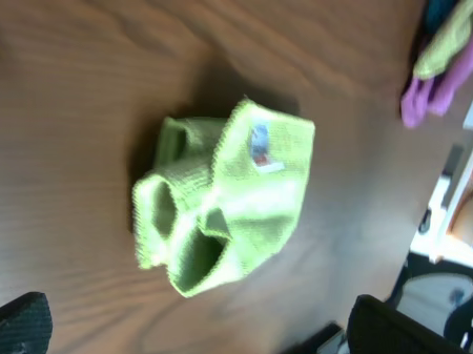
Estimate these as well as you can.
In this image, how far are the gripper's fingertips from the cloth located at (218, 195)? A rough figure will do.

0.11 meters

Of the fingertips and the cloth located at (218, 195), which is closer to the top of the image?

the cloth located at (218, 195)

